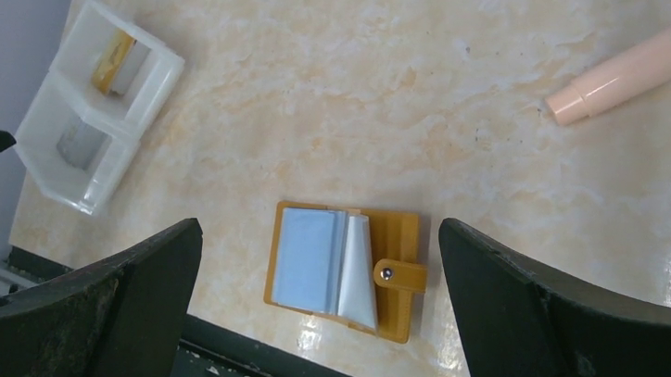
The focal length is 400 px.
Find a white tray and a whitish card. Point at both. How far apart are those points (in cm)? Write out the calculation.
White tray: at (158, 91), depth ~ 49.9 cm
Whitish card: at (360, 270), depth ~ 33.3 cm
Gap in the image plane ~ 30.1 cm
Depth gap = 49.9 - 33.3 = 16.6 cm
Straight-line distance = sqrt(gap in the image plane**2 + depth gap**2) = sqrt(30.1**2 + 16.6**2) = 34.4 cm
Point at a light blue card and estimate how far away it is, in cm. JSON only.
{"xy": [306, 257], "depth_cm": 38.5}
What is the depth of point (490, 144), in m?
0.333
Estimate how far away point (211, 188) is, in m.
0.474
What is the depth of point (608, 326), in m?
0.060
